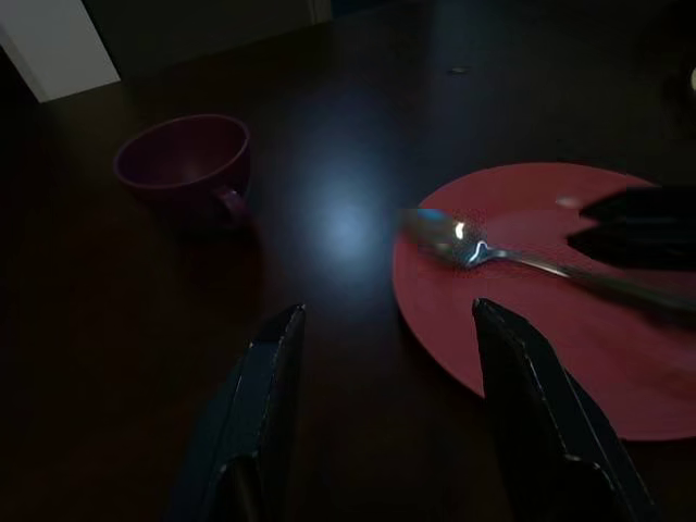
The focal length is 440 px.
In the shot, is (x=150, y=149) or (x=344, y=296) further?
(x=150, y=149)

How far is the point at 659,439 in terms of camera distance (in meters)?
0.18

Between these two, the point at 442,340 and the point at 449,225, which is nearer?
the point at 442,340

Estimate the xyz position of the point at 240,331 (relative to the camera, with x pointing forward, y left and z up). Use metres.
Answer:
(0.260, 0.064, -0.042)

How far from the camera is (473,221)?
29.7 centimetres

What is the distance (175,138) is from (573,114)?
0.34m

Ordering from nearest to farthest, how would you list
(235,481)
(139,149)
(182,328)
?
(235,481)
(182,328)
(139,149)

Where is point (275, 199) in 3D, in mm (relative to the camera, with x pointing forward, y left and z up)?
(348, 59, 47)

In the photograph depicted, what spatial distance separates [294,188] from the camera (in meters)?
0.36

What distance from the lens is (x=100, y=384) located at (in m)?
0.24

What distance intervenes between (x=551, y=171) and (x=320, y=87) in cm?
27.6

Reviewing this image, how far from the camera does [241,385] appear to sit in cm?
7.6

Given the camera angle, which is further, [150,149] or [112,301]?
[150,149]

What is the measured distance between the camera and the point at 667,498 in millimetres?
179

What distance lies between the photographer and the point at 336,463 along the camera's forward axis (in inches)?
7.93

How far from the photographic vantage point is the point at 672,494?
0.18 metres

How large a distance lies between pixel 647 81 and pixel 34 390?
55.5 cm

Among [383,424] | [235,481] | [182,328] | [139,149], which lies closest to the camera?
[235,481]

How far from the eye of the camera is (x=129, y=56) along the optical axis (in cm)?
84.9

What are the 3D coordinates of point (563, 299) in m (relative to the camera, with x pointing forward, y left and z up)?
(0.249, -0.120, -0.023)

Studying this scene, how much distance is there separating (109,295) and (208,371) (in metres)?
0.10

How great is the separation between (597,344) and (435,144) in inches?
8.72

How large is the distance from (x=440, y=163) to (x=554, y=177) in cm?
8.8
